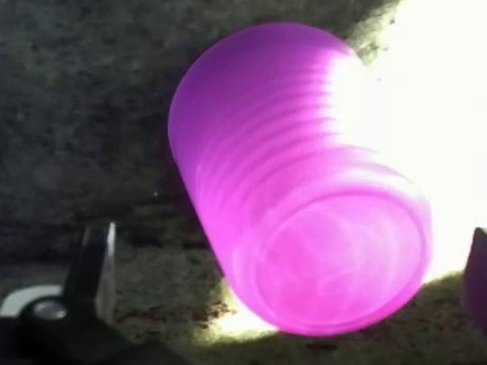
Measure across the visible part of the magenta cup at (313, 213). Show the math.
True size ≈ 10.2 cm
Opposite edges: (228, 37), (368, 326)
Size in pixels = √((368 - 228)² + (326 - 37)²) = 321 px
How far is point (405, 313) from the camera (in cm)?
29.8
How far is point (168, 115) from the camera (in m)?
0.236
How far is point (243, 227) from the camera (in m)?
0.169
